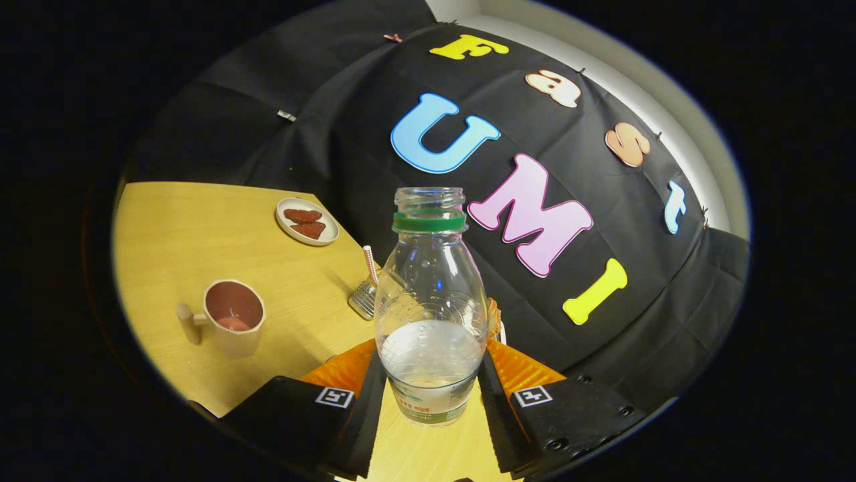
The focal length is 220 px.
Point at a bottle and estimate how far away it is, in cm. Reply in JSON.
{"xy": [431, 301], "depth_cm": 9.3}
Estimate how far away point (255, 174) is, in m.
0.73
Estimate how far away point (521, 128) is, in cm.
59.3
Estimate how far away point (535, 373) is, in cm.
8.3
